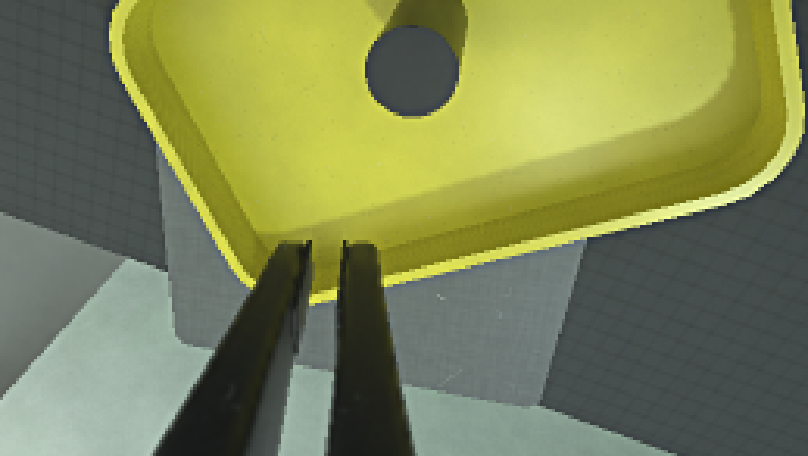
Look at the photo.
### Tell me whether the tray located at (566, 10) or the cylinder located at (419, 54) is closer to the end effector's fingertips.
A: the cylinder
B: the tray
A

